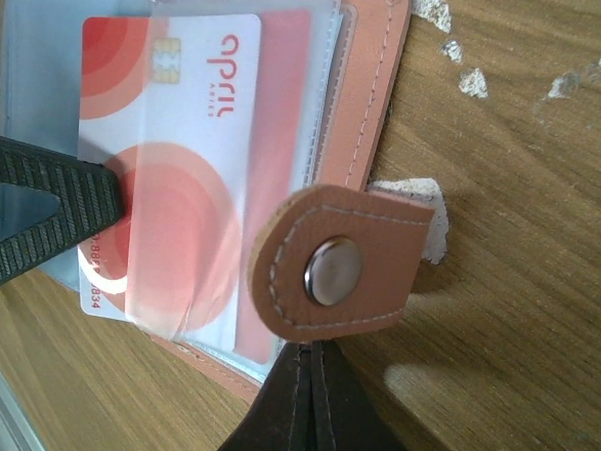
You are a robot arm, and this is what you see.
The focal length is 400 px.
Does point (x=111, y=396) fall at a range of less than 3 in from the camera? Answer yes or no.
no
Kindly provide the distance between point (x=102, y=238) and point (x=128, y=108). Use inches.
As the crow flies, point (x=102, y=238) to point (x=128, y=108) is 1.5 in.
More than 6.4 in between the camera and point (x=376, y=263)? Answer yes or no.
no
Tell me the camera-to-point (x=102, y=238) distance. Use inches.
Looking through the camera, point (x=102, y=238) is about 4.7 in away.
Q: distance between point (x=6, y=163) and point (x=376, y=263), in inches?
The straight-line distance between point (x=6, y=163) and point (x=376, y=263) is 3.8 in.
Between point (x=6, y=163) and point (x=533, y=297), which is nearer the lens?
Depth-wise, of point (x=533, y=297) and point (x=6, y=163), the nearer is point (x=533, y=297).
